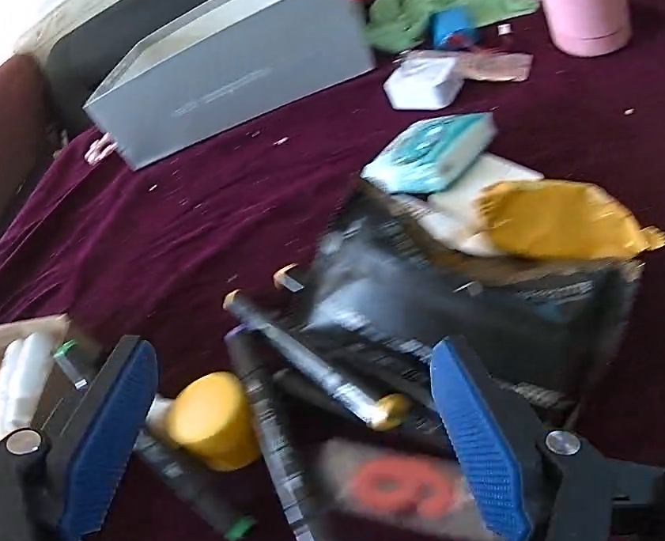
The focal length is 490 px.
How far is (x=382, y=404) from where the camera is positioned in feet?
0.596

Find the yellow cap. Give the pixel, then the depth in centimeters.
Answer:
(213, 418), 20.9 centimeters

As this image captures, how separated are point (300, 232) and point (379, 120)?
0.115 meters

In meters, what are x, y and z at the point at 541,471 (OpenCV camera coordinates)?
(0.036, 0.035, 0.072)

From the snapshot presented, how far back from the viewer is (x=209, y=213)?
1.256 ft

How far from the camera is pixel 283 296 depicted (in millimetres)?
286

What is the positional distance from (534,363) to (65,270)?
430 mm

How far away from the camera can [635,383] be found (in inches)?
6.61

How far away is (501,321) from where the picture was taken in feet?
0.543

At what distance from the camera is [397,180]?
0.902ft

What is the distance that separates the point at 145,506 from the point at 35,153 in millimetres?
1681

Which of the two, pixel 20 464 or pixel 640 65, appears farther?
pixel 640 65

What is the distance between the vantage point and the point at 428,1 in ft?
1.351

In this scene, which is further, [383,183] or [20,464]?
[383,183]

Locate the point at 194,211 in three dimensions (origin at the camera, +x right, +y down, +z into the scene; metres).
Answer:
(-0.115, -0.048, 0.392)

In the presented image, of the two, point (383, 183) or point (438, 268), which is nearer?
point (438, 268)

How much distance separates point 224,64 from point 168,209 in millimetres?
140

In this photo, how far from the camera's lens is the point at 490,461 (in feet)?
0.265
